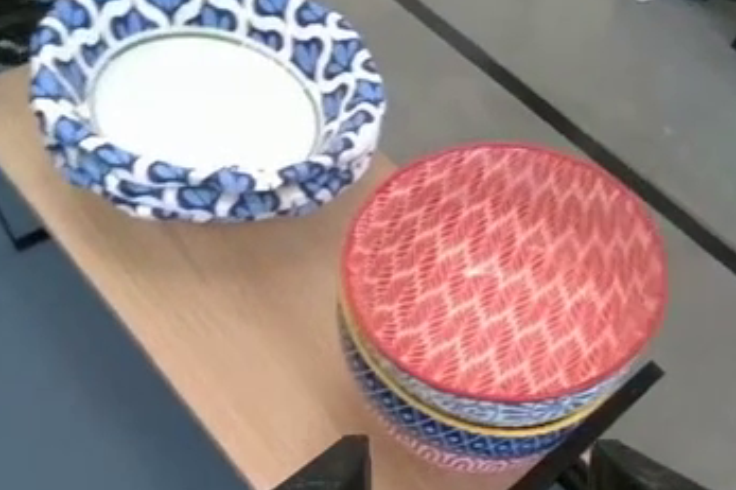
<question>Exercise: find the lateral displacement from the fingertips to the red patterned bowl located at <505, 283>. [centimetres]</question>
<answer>Approximately 2.4 centimetres right.</answer>
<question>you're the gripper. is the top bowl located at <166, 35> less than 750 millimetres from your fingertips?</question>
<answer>Yes</answer>
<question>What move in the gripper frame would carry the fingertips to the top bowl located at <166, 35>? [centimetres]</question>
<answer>It's 16.6 centimetres left, 9.1 centimetres up and 36.6 centimetres forward.</answer>
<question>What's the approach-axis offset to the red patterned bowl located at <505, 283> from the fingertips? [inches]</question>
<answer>Around 6.4 inches to go.</answer>
